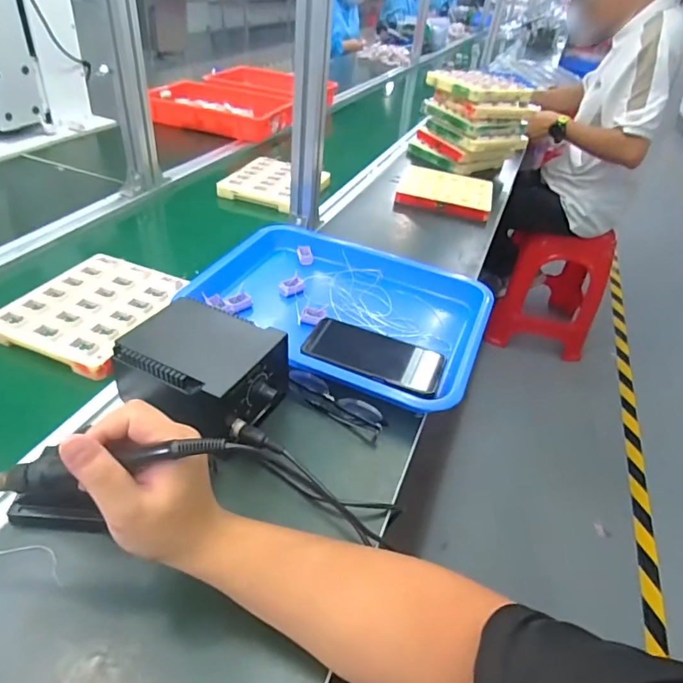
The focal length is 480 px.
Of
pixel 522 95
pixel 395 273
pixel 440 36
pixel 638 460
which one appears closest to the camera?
pixel 395 273

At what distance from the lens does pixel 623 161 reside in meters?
1.278

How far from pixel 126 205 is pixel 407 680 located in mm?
894

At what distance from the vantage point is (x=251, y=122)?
1207 millimetres

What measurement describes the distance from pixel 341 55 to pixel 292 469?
7.810 feet

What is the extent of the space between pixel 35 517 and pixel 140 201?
2.257 ft

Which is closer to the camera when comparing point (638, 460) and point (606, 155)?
point (606, 155)

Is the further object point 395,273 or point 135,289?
point 395,273

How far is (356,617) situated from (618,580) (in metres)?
1.215

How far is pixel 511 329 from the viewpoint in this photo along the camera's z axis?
1.815 meters

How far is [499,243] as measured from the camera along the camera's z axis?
1.795m

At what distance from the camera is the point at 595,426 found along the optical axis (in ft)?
5.141

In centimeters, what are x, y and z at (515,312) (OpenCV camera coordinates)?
(65.4, -10.8, 181.5)

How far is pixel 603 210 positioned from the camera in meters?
1.490

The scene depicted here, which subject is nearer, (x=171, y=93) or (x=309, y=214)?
(x=309, y=214)

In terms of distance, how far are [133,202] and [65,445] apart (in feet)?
2.475

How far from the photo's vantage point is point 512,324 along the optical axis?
181.6 cm

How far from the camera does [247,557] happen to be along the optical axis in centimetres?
33.9

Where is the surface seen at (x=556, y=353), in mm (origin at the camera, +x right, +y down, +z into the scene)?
(783, 44, 1762)

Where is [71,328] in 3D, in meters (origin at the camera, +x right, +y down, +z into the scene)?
(-0.332, -0.016, 0.593)

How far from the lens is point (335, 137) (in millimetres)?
1928

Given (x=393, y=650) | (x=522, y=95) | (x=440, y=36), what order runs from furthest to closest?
1. (x=440, y=36)
2. (x=522, y=95)
3. (x=393, y=650)

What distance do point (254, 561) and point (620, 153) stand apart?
1398 mm
